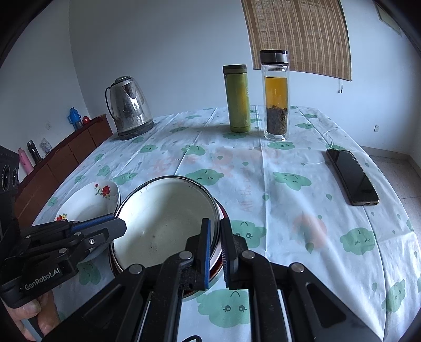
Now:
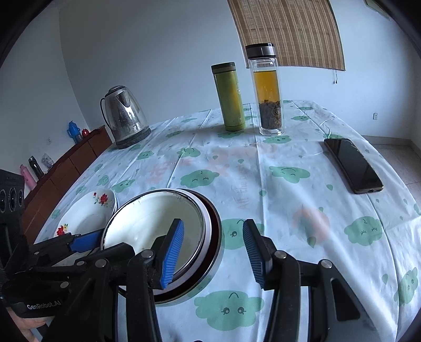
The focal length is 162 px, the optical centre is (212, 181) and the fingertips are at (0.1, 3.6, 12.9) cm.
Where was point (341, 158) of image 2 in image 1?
[341, 169]
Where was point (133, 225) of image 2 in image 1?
[140, 214]
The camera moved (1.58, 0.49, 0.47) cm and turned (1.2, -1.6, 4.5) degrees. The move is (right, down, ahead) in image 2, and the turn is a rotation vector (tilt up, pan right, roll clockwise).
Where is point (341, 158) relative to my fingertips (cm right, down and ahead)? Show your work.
In image 1: (341, 169)
Lens distortion: too large to triangulate
Estimated depth ≈ 22.5 cm
Right of the camera ≈ 23.9 cm
Down from the camera ≈ -4.2 cm
Offset = (right, down, depth) - fingertips = (23.9, -4.2, 22.5) - (0.1, 3.6, 12.9) = (23.8, -7.8, 9.6) cm
Between the fingers? no
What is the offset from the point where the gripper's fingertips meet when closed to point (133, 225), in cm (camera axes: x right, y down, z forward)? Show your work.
In image 1: (140, 214)
Lens distortion: too large to triangulate
Estimated depth ≈ 16.0 cm
Right of the camera ≈ -8.8 cm
Down from the camera ≈ 5.0 cm
Offset = (right, down, depth) - fingertips = (-8.8, 5.0, 16.0) - (0.1, 3.6, 12.9) = (-8.9, 1.4, 3.1) cm
Between the fingers? no
